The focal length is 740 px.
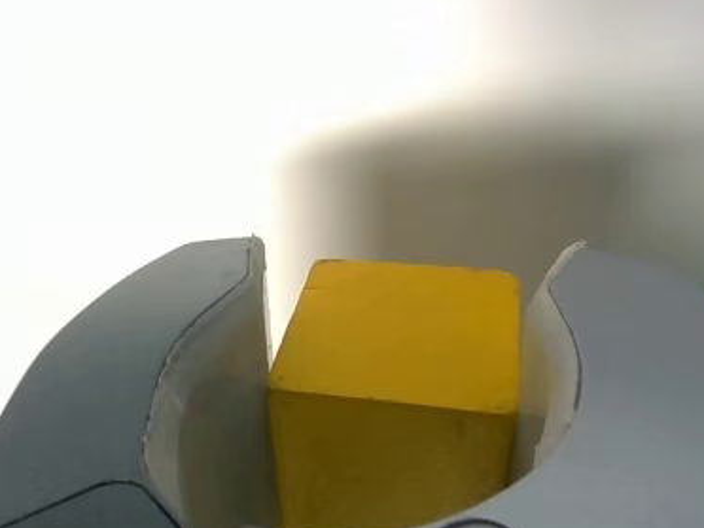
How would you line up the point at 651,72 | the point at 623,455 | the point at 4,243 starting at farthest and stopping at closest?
the point at 4,243, the point at 651,72, the point at 623,455

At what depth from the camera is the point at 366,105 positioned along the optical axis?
0.591 ft

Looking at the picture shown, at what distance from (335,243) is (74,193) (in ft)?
0.245

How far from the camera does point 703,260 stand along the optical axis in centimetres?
19.3

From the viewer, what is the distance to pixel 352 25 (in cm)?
17.0

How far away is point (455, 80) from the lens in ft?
0.573

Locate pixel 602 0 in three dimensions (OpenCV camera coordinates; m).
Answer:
(0.051, -0.054, 0.163)

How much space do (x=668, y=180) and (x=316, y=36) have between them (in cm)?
8.9

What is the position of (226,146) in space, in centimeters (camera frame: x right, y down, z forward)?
(-3.3, -3.0, 19.0)

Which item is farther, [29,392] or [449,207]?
[449,207]

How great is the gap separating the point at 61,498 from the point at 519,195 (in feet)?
0.472

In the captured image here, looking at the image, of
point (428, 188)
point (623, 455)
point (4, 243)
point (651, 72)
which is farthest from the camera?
point (4, 243)

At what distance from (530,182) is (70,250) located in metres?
0.130

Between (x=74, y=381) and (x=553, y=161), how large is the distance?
0.435ft

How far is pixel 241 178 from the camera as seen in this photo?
0.195 metres

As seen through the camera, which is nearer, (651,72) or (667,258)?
(651,72)

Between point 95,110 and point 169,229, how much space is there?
3.8 centimetres

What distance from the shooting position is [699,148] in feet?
0.584

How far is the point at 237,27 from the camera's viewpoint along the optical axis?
17.3 centimetres

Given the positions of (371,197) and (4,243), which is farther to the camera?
(4,243)

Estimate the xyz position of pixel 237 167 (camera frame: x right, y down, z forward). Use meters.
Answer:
(-0.030, -0.025, 0.193)

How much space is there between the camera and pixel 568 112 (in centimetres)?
17.6

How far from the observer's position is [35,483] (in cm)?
7.1
